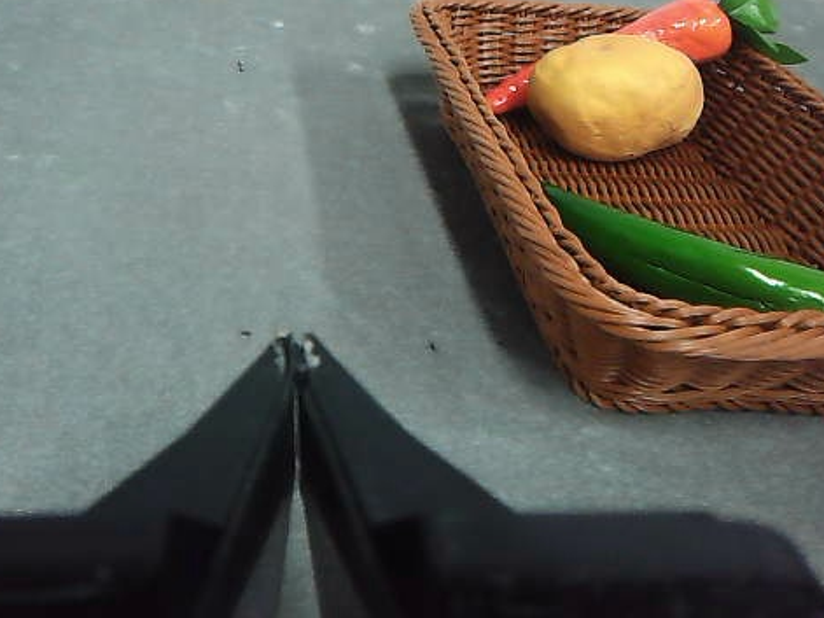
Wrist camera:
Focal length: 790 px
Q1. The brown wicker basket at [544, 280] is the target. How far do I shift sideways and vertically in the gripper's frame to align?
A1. 3.3 inches right, 1.9 inches down.

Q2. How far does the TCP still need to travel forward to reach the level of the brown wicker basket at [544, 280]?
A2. 5.0 inches.

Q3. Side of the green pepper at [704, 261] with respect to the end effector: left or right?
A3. Right.

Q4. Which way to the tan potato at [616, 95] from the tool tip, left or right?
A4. Right.

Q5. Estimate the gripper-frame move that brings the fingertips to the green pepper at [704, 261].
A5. 6.2 inches right, 2.3 inches down, 6.5 inches forward.

